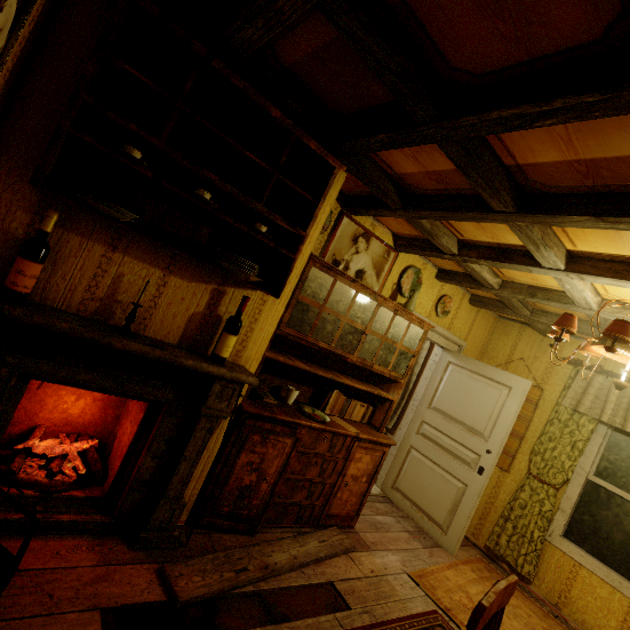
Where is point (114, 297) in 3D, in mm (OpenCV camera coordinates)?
(-1134, -100, 2006)

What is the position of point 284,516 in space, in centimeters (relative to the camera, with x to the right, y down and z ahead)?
(-28, 172, 322)

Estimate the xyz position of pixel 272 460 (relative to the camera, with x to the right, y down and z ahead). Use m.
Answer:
(-0.34, 1.12, 2.88)

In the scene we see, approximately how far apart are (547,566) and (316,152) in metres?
4.99

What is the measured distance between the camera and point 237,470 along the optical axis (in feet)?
9.06

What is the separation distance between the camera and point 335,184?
8.72 feet

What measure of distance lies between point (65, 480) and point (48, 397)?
549mm

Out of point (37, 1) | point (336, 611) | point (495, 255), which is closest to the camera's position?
point (37, 1)

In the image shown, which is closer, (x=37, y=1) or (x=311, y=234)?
(x=37, y=1)

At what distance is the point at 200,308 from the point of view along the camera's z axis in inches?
91.0

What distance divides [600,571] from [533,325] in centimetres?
257

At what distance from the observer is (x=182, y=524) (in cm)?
266

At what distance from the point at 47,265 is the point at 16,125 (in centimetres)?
66

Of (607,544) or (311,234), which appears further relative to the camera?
(607,544)

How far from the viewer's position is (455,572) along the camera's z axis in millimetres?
3922

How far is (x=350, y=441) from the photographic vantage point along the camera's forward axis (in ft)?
11.3

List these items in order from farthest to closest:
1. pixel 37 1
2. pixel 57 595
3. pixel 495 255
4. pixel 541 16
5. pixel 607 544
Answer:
pixel 607 544
pixel 495 255
pixel 57 595
pixel 37 1
pixel 541 16

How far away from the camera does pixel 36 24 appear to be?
4.55ft

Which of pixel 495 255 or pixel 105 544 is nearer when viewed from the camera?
pixel 105 544

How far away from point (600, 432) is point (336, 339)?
3404mm

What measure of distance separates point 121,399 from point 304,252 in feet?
5.70

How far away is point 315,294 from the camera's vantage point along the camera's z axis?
293cm

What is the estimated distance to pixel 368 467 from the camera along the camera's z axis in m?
3.70
